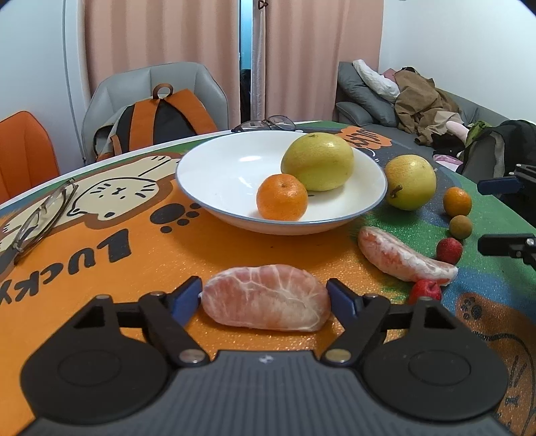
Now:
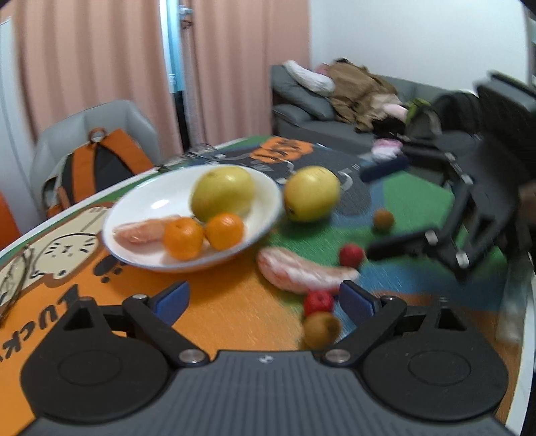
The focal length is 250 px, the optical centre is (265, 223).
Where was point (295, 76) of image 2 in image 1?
[363, 76]
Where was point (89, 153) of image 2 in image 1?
[152, 107]
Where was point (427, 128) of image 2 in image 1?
[492, 152]
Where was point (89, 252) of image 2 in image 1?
[146, 197]
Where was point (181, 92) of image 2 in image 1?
[248, 71]
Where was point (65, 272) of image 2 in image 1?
[114, 214]
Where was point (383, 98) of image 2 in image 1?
[447, 114]
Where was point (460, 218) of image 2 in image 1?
out of view
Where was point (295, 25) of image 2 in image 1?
[368, 25]
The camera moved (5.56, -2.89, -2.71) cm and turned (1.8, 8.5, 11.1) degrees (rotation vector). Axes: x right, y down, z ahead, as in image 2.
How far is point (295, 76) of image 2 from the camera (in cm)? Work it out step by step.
In image 1: (363, 76)
Lens distortion: too large to triangulate
Depth by eye ≈ 193.7 cm
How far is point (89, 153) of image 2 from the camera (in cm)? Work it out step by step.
In image 1: (152, 107)
Lens distortion: too large to triangulate
Depth by eye ≈ 58.4 cm
